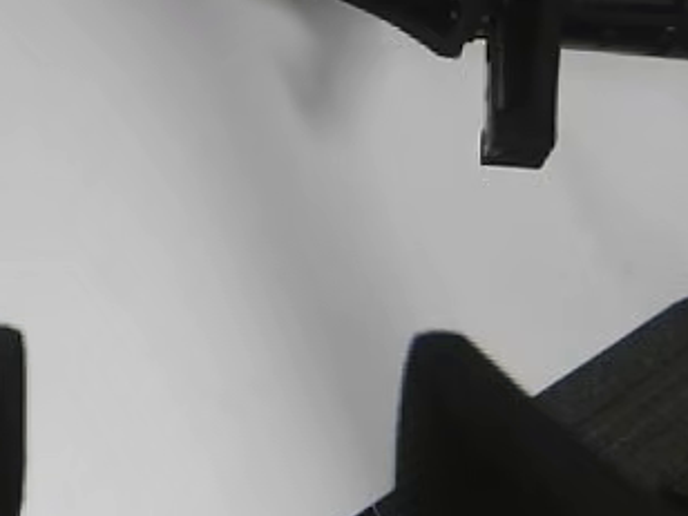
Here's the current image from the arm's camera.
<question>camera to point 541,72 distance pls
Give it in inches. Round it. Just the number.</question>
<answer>12</answer>
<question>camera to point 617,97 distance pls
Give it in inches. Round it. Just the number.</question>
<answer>19</answer>
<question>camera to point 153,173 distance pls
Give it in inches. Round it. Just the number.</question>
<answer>15</answer>
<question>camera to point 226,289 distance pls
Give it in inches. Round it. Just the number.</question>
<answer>16</answer>
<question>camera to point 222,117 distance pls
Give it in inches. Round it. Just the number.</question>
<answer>16</answer>
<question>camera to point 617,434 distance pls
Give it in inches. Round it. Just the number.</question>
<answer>64</answer>
